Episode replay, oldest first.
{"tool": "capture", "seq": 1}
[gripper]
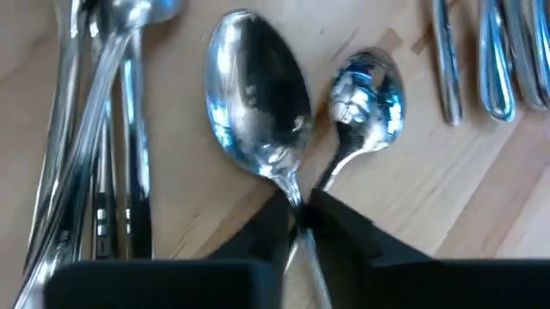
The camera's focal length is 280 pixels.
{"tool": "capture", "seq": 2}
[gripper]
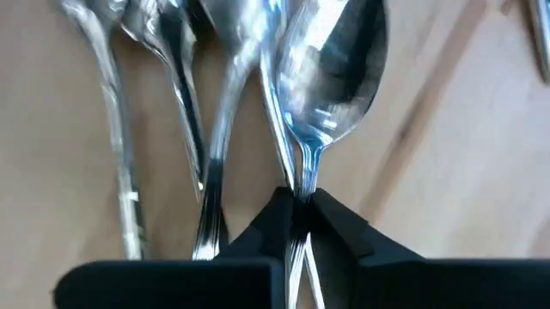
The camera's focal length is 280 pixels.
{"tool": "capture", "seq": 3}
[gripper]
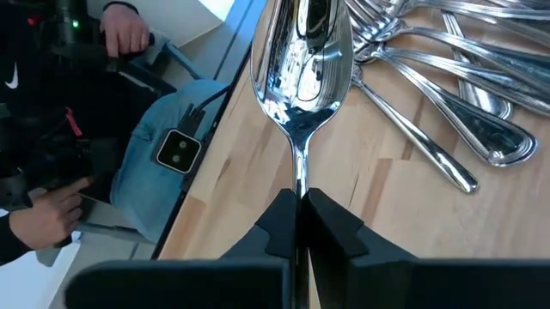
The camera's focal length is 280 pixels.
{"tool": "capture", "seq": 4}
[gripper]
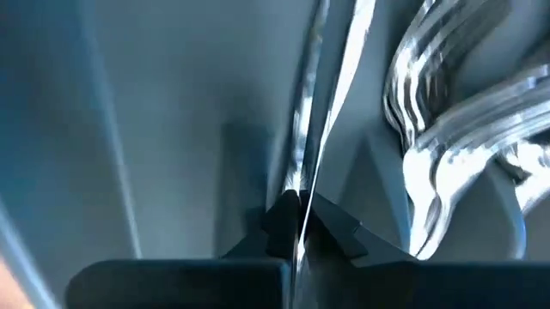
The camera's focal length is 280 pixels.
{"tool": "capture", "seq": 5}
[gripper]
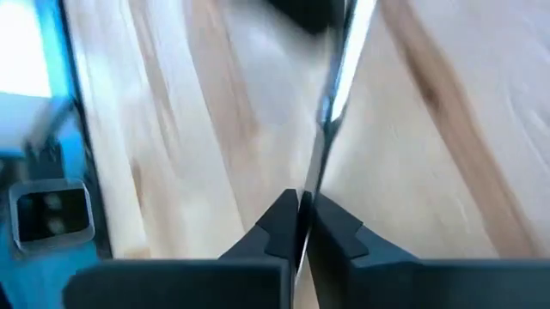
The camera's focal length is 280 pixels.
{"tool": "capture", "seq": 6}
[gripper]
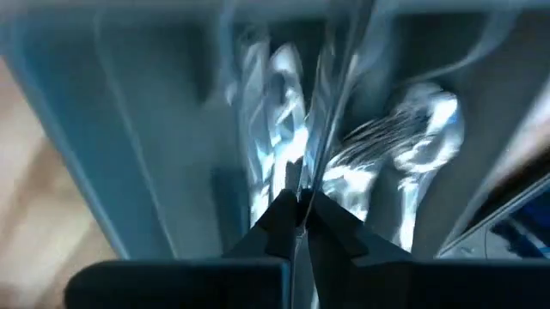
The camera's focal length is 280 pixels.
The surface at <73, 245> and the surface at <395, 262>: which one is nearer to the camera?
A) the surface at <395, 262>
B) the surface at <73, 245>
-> A
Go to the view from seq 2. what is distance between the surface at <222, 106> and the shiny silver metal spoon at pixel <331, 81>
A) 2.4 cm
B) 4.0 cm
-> B
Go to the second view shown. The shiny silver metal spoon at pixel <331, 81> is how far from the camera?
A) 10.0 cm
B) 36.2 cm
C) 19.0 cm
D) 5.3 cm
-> A
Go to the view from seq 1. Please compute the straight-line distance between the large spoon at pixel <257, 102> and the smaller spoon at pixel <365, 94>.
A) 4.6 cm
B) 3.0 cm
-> A
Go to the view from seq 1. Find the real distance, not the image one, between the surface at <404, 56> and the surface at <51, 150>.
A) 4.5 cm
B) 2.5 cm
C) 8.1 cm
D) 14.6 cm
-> D
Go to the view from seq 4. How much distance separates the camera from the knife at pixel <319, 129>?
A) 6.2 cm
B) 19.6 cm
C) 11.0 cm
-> C
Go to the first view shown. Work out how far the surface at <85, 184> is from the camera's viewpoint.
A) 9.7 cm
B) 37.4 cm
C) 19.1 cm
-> A
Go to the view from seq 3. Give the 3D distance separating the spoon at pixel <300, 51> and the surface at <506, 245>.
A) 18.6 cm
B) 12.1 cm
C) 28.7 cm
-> B
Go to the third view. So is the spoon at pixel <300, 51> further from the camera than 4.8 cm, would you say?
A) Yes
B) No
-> A
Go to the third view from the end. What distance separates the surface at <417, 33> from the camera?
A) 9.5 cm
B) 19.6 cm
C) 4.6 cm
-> A
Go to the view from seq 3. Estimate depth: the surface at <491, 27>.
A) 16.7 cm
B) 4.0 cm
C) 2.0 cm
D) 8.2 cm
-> A
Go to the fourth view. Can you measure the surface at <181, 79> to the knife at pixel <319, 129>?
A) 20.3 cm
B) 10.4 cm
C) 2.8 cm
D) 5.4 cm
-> D
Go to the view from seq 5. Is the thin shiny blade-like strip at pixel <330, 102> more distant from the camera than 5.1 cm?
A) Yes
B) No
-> A
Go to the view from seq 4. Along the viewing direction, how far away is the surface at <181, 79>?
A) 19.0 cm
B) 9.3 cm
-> B
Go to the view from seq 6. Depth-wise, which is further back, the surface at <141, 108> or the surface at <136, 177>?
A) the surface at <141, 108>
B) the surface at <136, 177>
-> B
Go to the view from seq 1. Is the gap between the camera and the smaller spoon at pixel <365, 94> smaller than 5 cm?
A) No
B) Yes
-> A
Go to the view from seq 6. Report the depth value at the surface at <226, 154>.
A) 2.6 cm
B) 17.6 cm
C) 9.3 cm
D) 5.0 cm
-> B
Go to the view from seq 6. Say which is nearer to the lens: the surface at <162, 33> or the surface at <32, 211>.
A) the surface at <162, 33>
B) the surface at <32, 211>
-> A
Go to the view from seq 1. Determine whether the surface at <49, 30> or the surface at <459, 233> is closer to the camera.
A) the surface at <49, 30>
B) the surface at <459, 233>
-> A
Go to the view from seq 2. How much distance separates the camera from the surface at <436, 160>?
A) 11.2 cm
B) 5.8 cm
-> A
